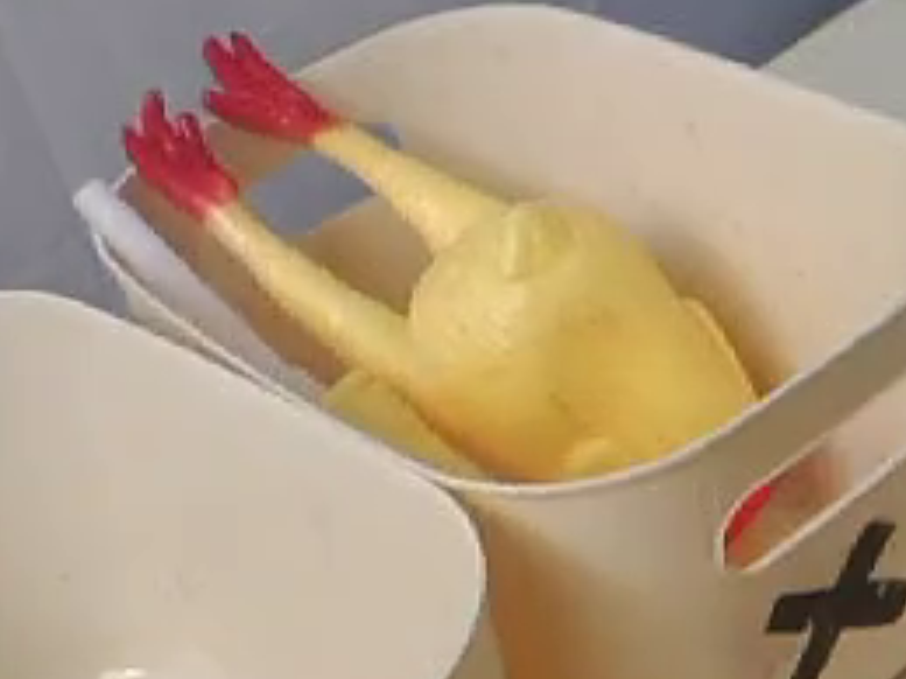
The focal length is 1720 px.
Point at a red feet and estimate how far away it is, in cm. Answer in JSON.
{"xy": [260, 99], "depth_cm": 54.4}
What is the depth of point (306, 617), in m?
0.472
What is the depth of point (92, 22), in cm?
71.5
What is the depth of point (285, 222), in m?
0.586
